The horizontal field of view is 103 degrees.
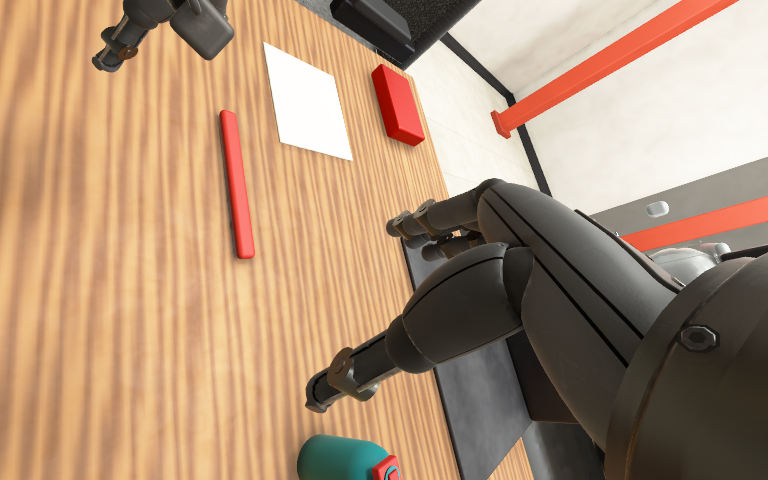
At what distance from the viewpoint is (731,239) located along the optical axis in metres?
3.786

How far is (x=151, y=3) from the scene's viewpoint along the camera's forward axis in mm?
189

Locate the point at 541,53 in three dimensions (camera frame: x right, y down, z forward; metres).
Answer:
(2.446, -2.896, 4.789)

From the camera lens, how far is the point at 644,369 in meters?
0.044

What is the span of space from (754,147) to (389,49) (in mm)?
5042

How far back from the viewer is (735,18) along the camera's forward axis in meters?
3.793

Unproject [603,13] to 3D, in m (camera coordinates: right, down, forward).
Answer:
(3.063, -3.160, 4.303)

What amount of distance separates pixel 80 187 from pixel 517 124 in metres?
5.064

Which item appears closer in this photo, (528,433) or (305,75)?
(305,75)

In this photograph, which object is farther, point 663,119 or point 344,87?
point 663,119

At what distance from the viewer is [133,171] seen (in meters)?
0.439

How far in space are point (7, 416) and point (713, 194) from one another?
5.828 meters

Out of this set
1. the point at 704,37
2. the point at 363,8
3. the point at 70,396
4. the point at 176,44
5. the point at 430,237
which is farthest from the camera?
the point at 704,37

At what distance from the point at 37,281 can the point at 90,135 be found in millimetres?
203

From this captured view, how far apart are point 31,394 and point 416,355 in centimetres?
44.6

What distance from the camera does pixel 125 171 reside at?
0.432 metres

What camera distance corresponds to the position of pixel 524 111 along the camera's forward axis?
14.292ft

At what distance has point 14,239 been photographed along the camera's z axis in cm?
33.8

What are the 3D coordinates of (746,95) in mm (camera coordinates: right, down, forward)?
(4379, -1745, 3725)

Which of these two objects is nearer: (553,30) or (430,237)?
(430,237)

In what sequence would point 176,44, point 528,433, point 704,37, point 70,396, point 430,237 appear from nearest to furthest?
point 430,237, point 70,396, point 176,44, point 528,433, point 704,37

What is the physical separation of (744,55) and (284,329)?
19.870 ft

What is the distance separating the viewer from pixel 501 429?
0.843 m
